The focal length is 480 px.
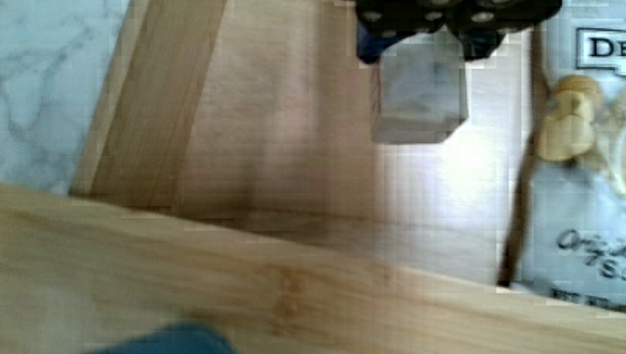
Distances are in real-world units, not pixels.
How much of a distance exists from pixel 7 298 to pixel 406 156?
193mm

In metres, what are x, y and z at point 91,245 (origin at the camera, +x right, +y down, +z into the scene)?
(-0.076, 0.023, 0.167)

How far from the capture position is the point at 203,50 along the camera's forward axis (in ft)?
0.877

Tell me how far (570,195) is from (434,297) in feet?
0.371

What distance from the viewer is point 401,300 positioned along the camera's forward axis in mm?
158

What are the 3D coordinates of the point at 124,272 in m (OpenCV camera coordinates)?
(-0.064, 0.032, 0.165)

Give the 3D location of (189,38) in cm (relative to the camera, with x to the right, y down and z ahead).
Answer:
(-6.2, -7.0, 24.3)

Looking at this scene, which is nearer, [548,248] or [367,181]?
[548,248]

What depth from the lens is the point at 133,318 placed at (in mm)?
163

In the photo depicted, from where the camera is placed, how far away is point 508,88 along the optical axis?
0.271 m

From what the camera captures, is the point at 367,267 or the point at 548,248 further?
the point at 548,248

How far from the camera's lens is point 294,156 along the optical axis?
26.9 centimetres

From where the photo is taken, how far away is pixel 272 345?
15.9 cm

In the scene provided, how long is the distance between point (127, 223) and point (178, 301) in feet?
0.105

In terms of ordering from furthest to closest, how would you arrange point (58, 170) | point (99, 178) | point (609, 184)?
1. point (58, 170)
2. point (609, 184)
3. point (99, 178)

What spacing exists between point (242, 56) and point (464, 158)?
13.9cm

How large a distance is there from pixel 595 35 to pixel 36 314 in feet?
0.913

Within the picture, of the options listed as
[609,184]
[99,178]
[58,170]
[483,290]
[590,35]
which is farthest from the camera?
[58,170]

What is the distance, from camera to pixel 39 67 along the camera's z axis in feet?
1.046

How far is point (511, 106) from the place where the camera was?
269 millimetres

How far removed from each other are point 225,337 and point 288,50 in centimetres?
17.6

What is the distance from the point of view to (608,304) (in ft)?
0.710

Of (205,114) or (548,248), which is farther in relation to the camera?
(205,114)
